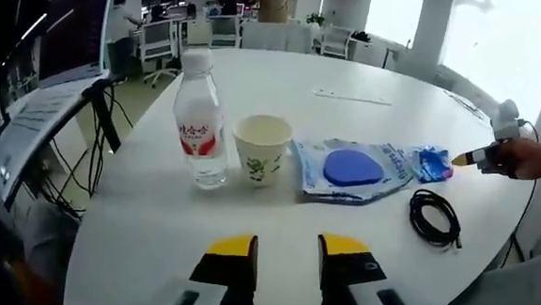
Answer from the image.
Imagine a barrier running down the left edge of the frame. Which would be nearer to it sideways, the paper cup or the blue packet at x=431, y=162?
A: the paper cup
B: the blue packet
A: the paper cup
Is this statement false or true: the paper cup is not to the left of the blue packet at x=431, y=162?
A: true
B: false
B: false
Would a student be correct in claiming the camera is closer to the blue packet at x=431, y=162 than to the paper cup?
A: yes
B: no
B: no
